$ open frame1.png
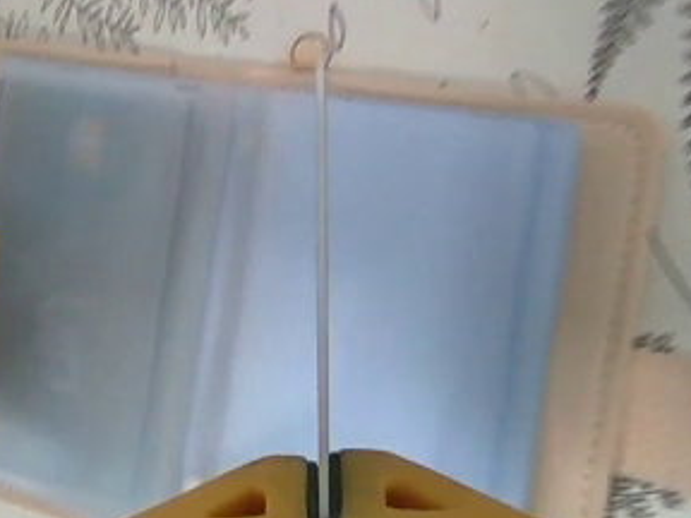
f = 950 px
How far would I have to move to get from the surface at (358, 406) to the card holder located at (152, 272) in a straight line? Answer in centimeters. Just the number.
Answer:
5.5
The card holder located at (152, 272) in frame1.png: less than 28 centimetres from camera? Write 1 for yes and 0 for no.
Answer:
1
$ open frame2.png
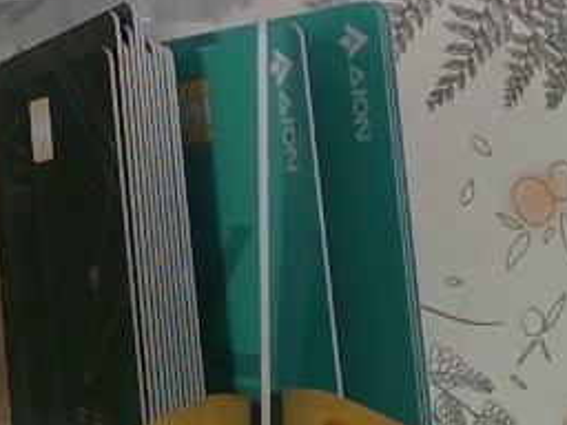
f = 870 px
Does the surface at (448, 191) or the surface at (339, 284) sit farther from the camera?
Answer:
surface at (448, 191)
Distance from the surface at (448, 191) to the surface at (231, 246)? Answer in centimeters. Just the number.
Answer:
9.8
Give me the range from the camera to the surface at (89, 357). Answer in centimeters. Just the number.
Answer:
14.4
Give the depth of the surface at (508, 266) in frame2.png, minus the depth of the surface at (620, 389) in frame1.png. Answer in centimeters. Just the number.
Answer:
5.2
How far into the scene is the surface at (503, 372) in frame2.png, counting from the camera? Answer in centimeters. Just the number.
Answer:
22.2
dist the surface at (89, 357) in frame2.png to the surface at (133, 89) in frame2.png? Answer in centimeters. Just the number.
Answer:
4.5
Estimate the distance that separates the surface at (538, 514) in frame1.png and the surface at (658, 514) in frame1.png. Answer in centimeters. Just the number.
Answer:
2.1
